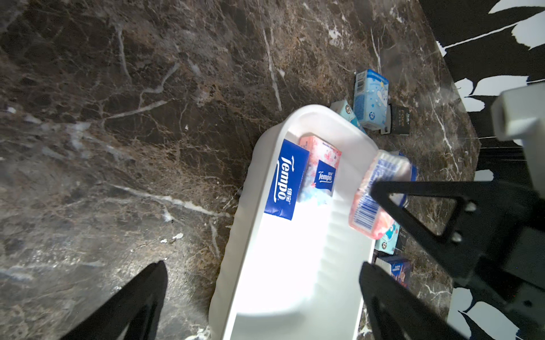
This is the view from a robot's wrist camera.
Depth check: which is nearer the camera, the pink-and-white pack near (365,213) or the spot at pixel (480,329)?

the pink-and-white pack near (365,213)

Depth check: which is nearer the camera, the spot at pixel (488,79) or the blue pocket tissue pack near (284,182)?

the blue pocket tissue pack near (284,182)

Depth check: which is nearer the camera, the spot at pixel (383,304) or the spot at pixel (187,287)?

the spot at pixel (383,304)

Depth check: which is nearer the camera, the spot at pixel (65,109) or the spot at pixel (398,174)?

the spot at pixel (65,109)

Find the distance between the spot at pixel (179,172) and the camera.

172 millimetres

Measure how far the pink-and-white pack near (365,213) and the blue pocket tissue pack near (284,182) are from each other.

78 millimetres

Checking: how far is the spot at pixel (488,79) from the spot at pixel (179,172)?

755 millimetres

What is the Euclidean distance between the spot at pixel (480,329) and the spot at pixel (187,287)?

846 millimetres

